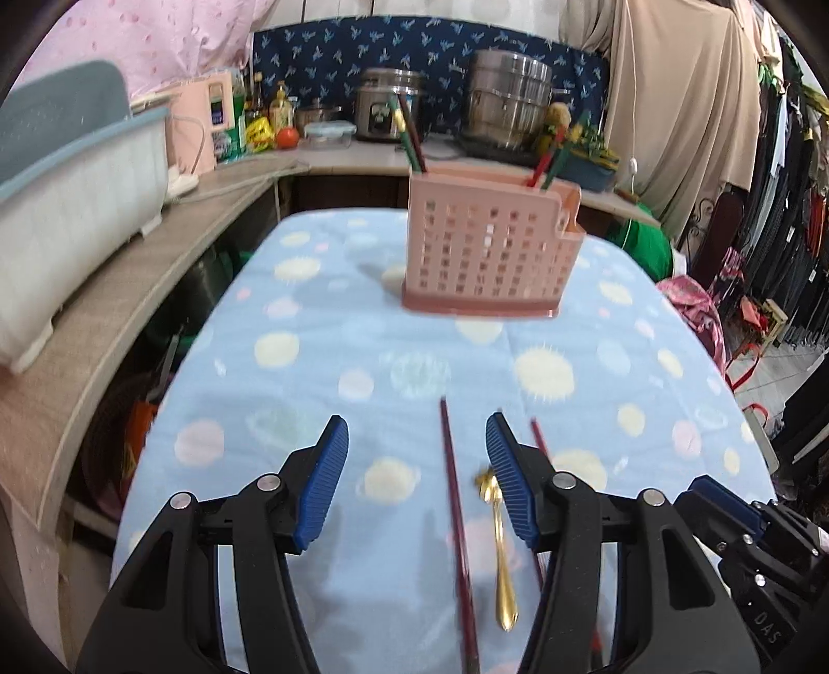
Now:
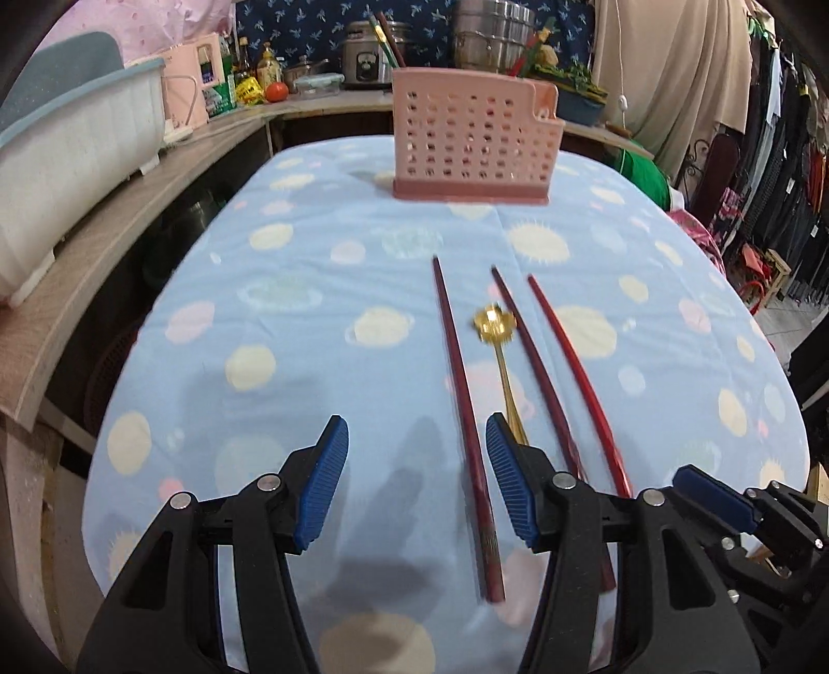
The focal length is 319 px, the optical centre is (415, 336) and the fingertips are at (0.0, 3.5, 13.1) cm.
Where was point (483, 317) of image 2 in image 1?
[485, 475]
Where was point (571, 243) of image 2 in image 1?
[577, 371]
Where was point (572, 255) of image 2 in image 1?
[576, 387]
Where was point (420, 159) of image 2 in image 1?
[433, 273]
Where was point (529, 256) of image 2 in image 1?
[534, 393]
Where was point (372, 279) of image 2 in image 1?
[380, 422]
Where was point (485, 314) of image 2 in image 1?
[487, 475]
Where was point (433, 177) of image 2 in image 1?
[445, 292]
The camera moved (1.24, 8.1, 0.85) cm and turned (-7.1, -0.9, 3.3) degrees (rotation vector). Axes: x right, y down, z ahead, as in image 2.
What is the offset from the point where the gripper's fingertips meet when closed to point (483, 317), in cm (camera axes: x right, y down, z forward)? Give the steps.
Same point in image 1: (485, 475)
Lens distortion: too large to triangulate
Estimated depth ≈ 20.4 cm
Right of the camera = (x - centre x) · depth / focal length = (483 - 415) · 20.4 / 319 = 4.3 cm
Down from the camera = (y - centre y) · depth / focal length = (317 - 336) · 20.4 / 319 = -1.2 cm
Offset = (right, down, depth) - fingertips = (4.3, -1.2, 20.4) - (0.0, 3.5, 13.1) = (4.3, -4.7, 7.3) cm
Would the fingertips close on that exact spot? no
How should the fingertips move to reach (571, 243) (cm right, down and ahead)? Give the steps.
Same point in image 1: (577, 371)
Lens distortion: too large to triangulate
Estimated depth ≈ 28.0 cm
Right of the camera ≈ 15.4 cm
Down from the camera ≈ -9.1 cm
Offset = (right, down, depth) - fingertips = (15.4, -9.1, 28.0) - (0.0, 3.5, 13.1) = (15.4, -12.6, 14.9) cm
Would the fingertips close on that exact spot? no
